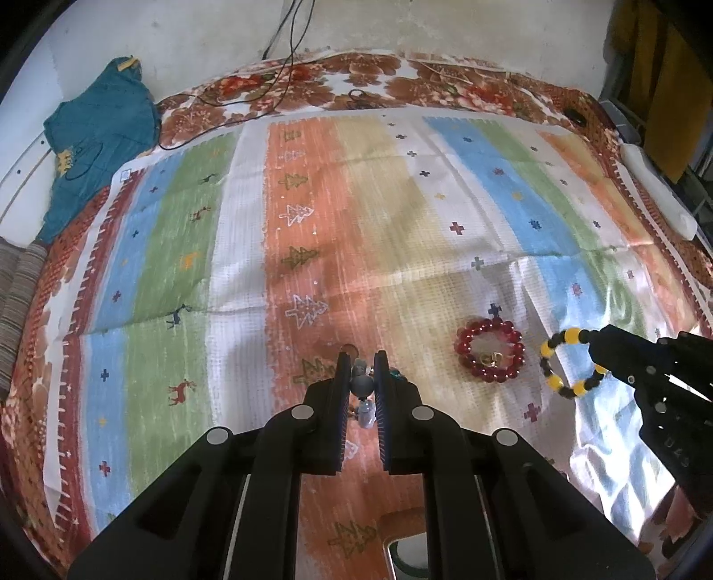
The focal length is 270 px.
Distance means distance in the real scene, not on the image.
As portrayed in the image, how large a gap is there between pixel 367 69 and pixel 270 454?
2.703 feet

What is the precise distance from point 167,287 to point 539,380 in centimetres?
42.7

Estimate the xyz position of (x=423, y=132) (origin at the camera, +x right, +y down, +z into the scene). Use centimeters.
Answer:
(11.8, -30.7, 44.7)

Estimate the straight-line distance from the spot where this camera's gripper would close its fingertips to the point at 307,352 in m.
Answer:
0.127

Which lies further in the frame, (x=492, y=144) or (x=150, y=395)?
(x=492, y=144)

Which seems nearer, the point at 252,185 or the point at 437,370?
the point at 437,370

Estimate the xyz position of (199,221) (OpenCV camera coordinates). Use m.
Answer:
(-0.222, -0.099, 0.320)

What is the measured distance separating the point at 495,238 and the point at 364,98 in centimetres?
46.8

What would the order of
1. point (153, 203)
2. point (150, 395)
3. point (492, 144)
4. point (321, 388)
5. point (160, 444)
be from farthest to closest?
point (492, 144), point (153, 203), point (150, 395), point (160, 444), point (321, 388)

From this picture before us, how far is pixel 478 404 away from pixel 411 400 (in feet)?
0.575

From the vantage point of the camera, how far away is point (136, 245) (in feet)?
1.004

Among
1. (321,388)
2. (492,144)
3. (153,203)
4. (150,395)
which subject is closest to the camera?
(321,388)

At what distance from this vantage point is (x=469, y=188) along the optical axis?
0.363 metres

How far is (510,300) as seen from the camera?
0.271 meters

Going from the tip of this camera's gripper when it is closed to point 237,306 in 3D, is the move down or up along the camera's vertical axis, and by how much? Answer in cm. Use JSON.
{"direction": "up", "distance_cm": 2.3}

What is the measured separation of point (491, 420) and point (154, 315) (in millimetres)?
371

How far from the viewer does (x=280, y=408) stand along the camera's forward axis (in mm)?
215

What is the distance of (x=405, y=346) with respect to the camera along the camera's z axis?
25.1 cm

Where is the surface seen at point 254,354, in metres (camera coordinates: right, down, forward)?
(-0.100, 0.056, 0.240)

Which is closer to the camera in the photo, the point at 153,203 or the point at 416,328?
the point at 416,328

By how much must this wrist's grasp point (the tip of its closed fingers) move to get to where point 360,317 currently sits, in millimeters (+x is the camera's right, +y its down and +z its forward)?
(0, -13, 134)

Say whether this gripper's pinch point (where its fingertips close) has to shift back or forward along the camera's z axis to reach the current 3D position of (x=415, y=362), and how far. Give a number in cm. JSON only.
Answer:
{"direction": "forward", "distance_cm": 11.3}

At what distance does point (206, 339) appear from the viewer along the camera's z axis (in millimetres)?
241

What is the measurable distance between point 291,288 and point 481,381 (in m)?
0.211

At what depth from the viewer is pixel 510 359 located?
23.8 centimetres

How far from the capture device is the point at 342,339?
9.99 inches

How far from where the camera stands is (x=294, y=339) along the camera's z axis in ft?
0.823
